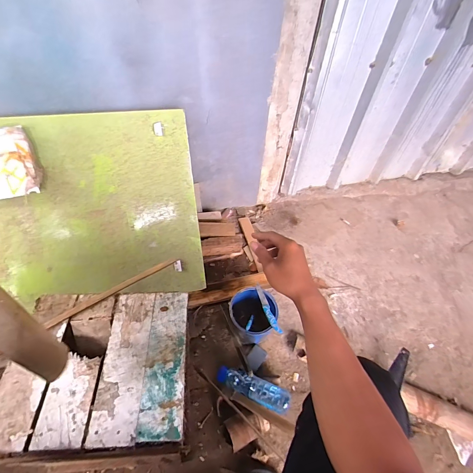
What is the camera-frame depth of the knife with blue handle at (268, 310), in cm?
88.8
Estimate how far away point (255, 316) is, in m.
0.866
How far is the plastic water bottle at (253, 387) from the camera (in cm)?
79.2
